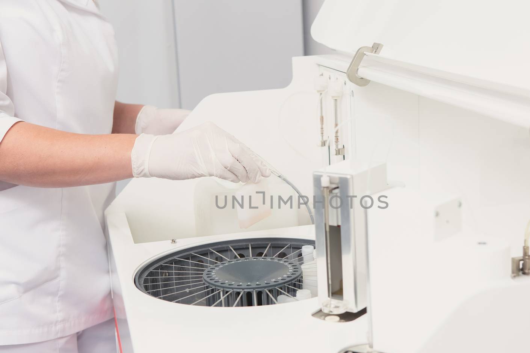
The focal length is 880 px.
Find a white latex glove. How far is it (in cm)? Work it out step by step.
Position in the image: (197, 156)
Edges: (132, 153), (269, 168)
Size in the image = √((269 - 132)² + (168 - 153)²) = 138 px
Actual size ≈ 21.3 cm
Distance = focal length · actual size / size in the image = 880 · 21.3 / 138 = 135.8 cm
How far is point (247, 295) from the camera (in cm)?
126.7
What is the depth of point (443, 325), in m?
0.863
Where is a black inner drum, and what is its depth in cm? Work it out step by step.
Position in the image: (228, 272)
Edges: (136, 283), (302, 263)
Size in the image = √((302 - 136)² + (283 - 263)²) = 167 px
Actual size ≈ 25.7 cm
Distance = focal length · actual size / size in the image = 880 · 25.7 / 167 = 135.4 cm
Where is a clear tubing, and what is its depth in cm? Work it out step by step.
Position in the image: (290, 184)
Edges: (256, 153), (314, 223)
Size in the image = √((314 - 256)² + (223 - 153)²) = 91 px
Actual size ≈ 15.1 cm
Distance = focal length · actual size / size in the image = 880 · 15.1 / 91 = 146.0 cm
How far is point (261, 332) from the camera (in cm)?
112.8
